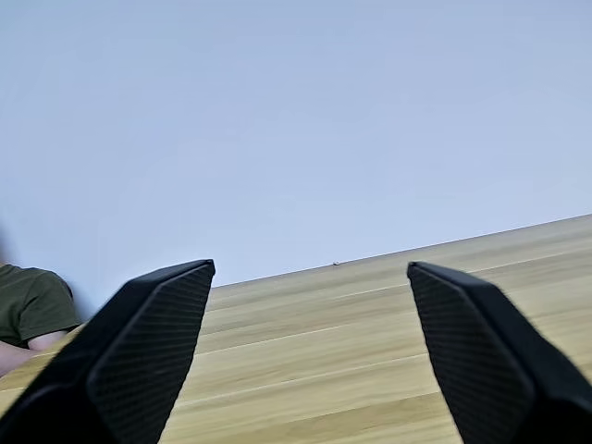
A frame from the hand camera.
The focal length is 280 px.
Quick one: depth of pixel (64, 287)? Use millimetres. 755 mm
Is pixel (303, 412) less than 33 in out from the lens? yes
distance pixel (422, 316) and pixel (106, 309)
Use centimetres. 8.9 cm
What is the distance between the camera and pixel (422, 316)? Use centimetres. 9.3 cm
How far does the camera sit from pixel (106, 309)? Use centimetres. 6.1 cm
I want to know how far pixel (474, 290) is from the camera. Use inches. 2.6 in
